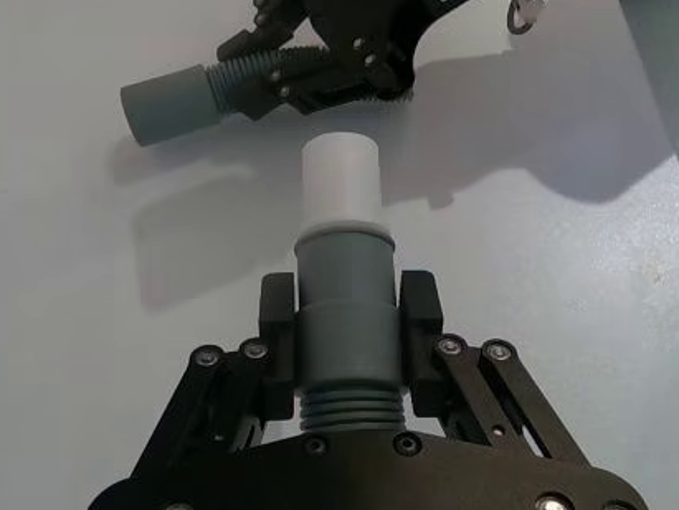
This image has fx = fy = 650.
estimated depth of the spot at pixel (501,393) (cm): 15
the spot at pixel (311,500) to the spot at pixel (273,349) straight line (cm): 5
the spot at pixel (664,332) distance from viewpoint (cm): 24
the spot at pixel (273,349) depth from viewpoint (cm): 15
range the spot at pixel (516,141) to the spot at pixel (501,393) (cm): 16
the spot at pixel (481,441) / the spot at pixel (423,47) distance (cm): 22
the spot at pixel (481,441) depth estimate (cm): 13
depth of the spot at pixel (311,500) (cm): 11
